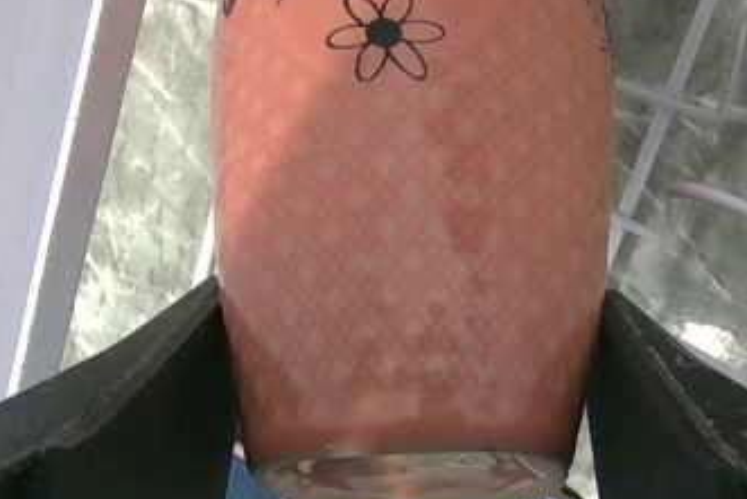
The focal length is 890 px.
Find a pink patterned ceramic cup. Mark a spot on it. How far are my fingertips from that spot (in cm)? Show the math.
Where the fingertips would meet: at (422, 309), depth ~ 14.9 cm
Pink patterned ceramic cup: at (411, 177), depth ~ 11.2 cm
Ahead = object depth - fingertip depth = 11.2 - 14.9 = -3.7 cm
Right of the fingertips ~ 0.0 cm
Down from the fingertips ~ -2.1 cm
Total distance = sqrt(ahead**2 + right**2 + down**2) = sqrt((-3.7)**2 + 0.0**2 + (-2.1)**2) = 4.3 cm
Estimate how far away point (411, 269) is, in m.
0.109
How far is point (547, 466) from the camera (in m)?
0.119
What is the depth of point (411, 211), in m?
0.111
